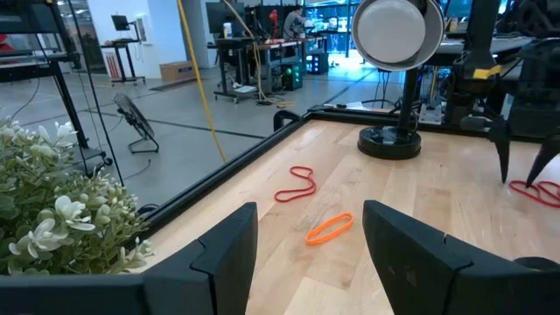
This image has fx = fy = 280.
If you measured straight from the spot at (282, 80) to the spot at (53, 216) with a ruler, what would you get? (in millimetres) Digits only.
5265
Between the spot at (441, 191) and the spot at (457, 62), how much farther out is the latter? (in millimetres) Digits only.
168
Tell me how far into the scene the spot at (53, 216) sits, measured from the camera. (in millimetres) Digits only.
132
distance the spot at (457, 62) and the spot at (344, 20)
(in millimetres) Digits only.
4962
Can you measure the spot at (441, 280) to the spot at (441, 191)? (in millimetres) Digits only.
435
